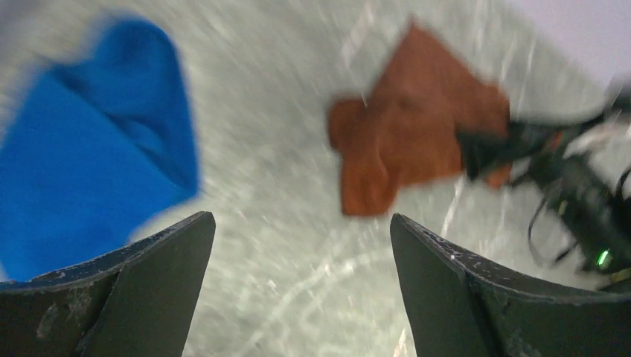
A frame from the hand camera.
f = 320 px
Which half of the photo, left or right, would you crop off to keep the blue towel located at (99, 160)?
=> right
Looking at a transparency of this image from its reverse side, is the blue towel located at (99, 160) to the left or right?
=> right
